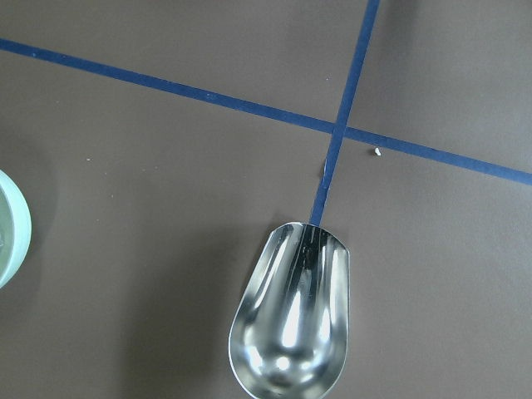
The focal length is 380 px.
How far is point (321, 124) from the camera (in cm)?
35.1
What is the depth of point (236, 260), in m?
0.353
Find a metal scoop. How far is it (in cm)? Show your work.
Position in the image: (288, 332)
Endpoints: (238, 309), (347, 312)
Size in pixels = √((347 − 238)² + (312 − 309)²) = 109 px
Actual size ≈ 9.5 cm
Depth = focal length × actual size ÷ size in pixels = 380 × 9.5 ÷ 109 = 33.1 cm
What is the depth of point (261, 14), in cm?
35.0
